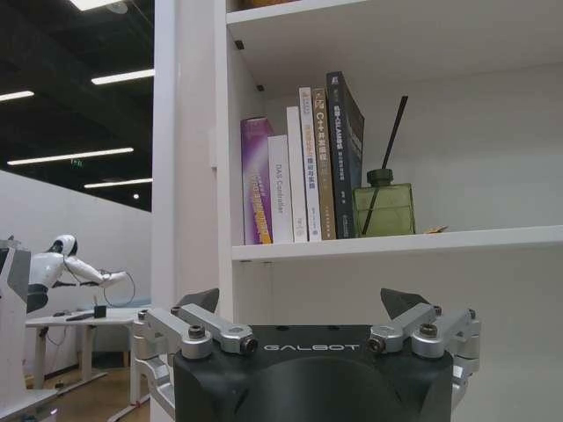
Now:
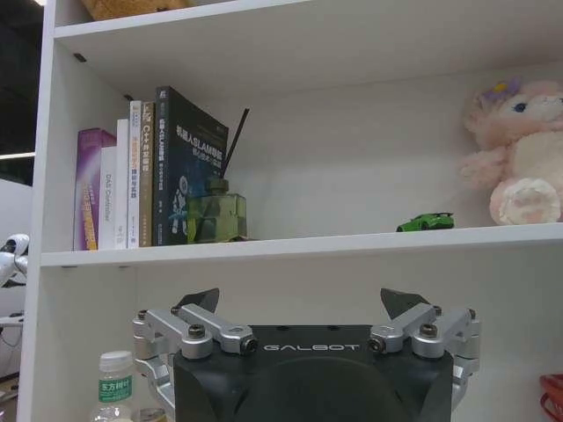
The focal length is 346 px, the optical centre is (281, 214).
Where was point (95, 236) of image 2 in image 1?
[268, 228]
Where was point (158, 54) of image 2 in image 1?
[321, 40]
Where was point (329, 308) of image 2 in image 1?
[486, 303]
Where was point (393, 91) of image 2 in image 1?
[544, 76]
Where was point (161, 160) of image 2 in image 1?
[340, 148]
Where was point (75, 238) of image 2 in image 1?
[246, 231]
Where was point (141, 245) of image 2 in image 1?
[324, 238]
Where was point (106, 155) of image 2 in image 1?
[274, 144]
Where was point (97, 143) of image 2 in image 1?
[262, 132]
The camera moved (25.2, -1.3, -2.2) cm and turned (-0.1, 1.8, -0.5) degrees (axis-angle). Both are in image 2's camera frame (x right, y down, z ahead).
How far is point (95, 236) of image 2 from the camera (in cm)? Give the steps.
Match in image 1: (268, 228)
Lens distortion: small
With the camera's turn undone = (268, 228) rotated by (0.1, -1.8, 0.5) degrees = (257, 227)
Shift in x = 257 - 95 = 162 px
Pixels from centre = 257 - 281 = -24 px
Depth = (focal length * move right - pixels from centre * move ahead) / shift = (346 * 25.2 - (-24) * (-2.2)) / 162 = (8719.2 - 52.8) / 162 = 8666.4 / 162 = 53.5 cm
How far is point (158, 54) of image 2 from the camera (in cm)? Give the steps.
Match in image 1: (321, 40)
Lens distortion: small
With the camera's turn undone = (321, 40) rotated by (0.1, -1.8, 0.5) degrees = (312, 40)
Shift in x = 312 - 158 = 154 px
Pixels from centre = 312 - 281 = 31 px
Depth = (focal length * move right - pixels from centre * move ahead) / shift = (346 * 25.2 - 31 * (-2.2)) / 154 = (8719.2 - (-68.2)) / 154 = 8787.4 / 154 = 57.1 cm
